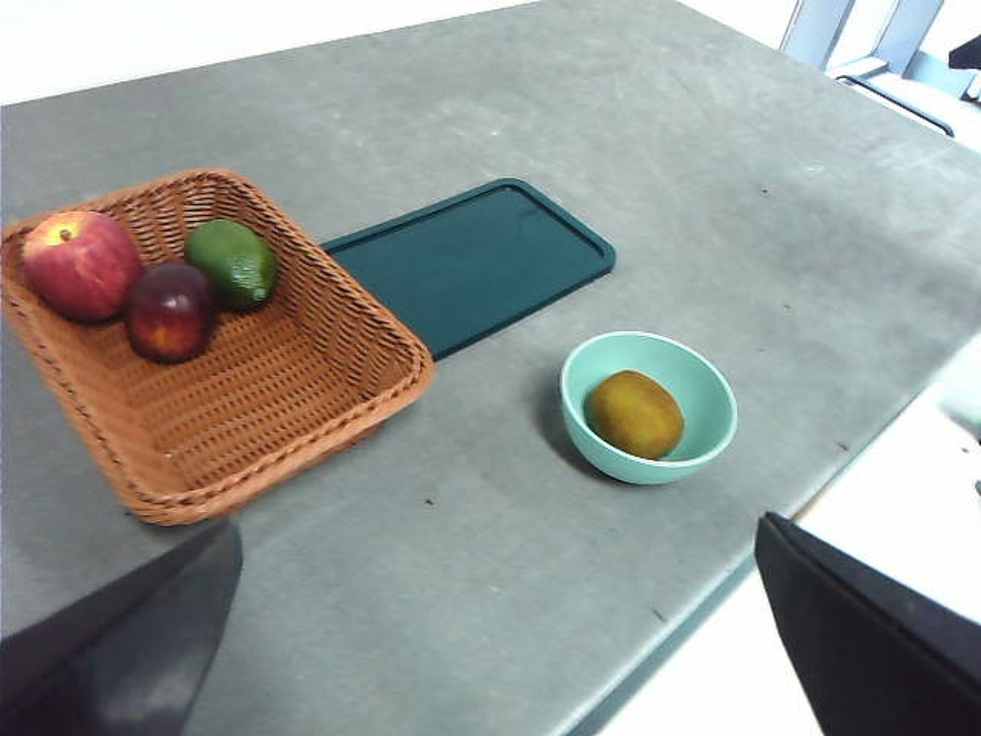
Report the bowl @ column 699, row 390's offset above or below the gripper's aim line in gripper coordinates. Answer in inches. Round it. The gripper should go 5in down.
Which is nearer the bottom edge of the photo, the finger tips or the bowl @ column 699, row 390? The finger tips are nearer the bottom of the photo than the bowl @ column 699, row 390.
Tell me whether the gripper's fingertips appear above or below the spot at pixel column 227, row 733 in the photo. In the photo, the gripper's fingertips are above the spot at pixel column 227, row 733.
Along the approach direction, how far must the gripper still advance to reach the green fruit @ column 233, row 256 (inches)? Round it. The green fruit @ column 233, row 256 is 15in ahead.
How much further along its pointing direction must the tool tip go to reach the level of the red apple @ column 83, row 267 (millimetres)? Close to 351mm.
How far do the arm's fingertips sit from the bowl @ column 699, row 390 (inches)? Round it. The fingertips are 16in from the bowl @ column 699, row 390.
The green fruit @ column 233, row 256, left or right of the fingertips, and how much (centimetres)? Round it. Roughly 19cm to the left.
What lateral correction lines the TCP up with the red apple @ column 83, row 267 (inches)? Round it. 11in to the left or so.
